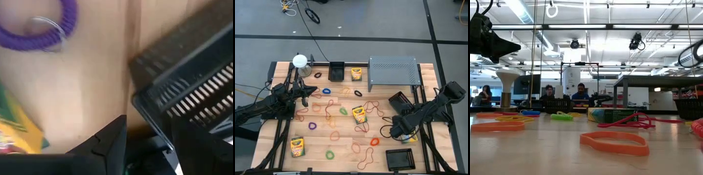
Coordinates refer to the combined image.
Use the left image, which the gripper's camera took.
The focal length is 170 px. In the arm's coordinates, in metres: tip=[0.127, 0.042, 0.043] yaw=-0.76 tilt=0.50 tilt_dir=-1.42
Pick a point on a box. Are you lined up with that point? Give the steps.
Box: at (0, 127)
Going straight down, the gripper lands at: (123, 76)
Gap right in the image ≈ -0.092 m
Gap up in the image ≈ 0.001 m
Image right, in the arm's axes = (cos(yaw), sin(yaw)) = (cos(-0.76), sin(-0.76)) = (0.725, -0.689)
Image up, in the arm's axes = (-sin(yaw), cos(yaw)) = (0.689, 0.725)
Move = gap right × image right + gap up × image up = -0.092 × (0.725, -0.689) + 0.001 × (0.689, 0.725) = (-0.066, 0.064) m
Goal = tip + move = (0.127, 0.042) + (-0.066, 0.064) = (0.061, 0.106) m
Length of the move = √((-0.066)² + 0.064²) = 0.092 m
Lined up (within 0.02 m)? 0.092 ≥ 0.02, so no
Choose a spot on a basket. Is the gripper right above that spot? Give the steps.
Basket: at (215, 87)
Going straight down, the gripper lands at: (123, 76)
Gap right in the image ≈ 0.098 m
Gap up in the image ≈ -0.024 m
Image right, in the arm's axes = (cos(yaw), sin(yaw)) = (cos(-0.76), sin(-0.76)) = (0.725, -0.689)
Image up, in the arm's axes = (-sin(yaw), cos(yaw)) = (0.689, 0.725)
Move = gap right × image right + gap up × image up = 0.098 × (0.725, -0.689) + (-0.024) × (0.689, 0.725) = (0.055, -0.085) m
Goal = tip + move = (0.127, 0.042) + (0.055, -0.085) = (0.182, -0.043) m
Length of the move = √(0.055² + (-0.085)²) = 0.101 m
Lined up (within 0.02 m)? 0.101 ≥ 0.02, so no
